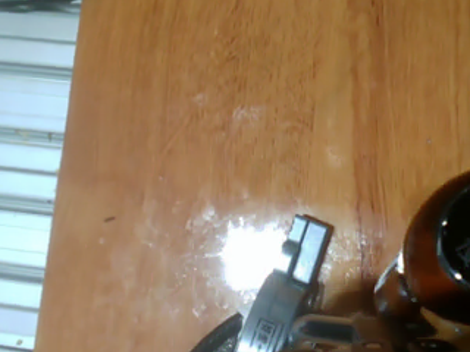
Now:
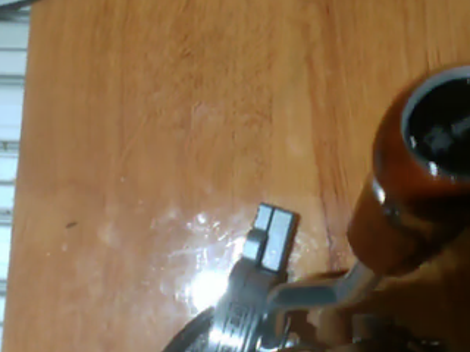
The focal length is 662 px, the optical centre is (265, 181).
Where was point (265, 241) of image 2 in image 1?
[297, 253]
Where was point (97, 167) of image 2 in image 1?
[138, 165]
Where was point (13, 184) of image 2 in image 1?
[56, 175]
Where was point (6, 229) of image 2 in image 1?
[47, 219]
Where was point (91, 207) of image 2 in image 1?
[130, 203]
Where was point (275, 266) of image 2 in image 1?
[306, 278]
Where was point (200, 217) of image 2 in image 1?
[235, 221]
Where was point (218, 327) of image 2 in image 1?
[245, 341]
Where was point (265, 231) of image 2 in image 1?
[298, 243]
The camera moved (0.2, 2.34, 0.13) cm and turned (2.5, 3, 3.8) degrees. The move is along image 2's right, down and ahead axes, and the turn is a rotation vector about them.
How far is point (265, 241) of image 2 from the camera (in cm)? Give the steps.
Same point in image 1: (297, 253)
Lens distortion: small
Without the rotation = (297, 253) rotated by (-2.5, -3, -3.8) degrees = (268, 281)
Parallax in y = 281 - 241 = 40 px
Pixels from centre = 281 - 181 = 100 px
Depth = (focal length · move down - pixels from centre · move ahead) / parallax = (662 · 2.34 - 100 · 0.13) / 40 = (1549.08 - 13) / 40 = 1536.08 / 40 = 38.4 cm
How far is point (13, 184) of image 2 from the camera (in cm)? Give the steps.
Same point in image 1: (56, 175)
Lens distortion: small
Without the rotation = (56, 175) rotated by (-2.5, -3, -3.8) degrees = (18, 219)
Parallax in y = 219 - 184 = 35 px
Pixels from centre = 219 - 181 = 38 px
Depth = (focal length · move down - pixels from centre · move ahead) / parallax = (662 · 2.34 - 38 · 0.13) / 35 = (1549.08 - 4.94) / 35 = 1544.14 / 35 = 44.1 cm
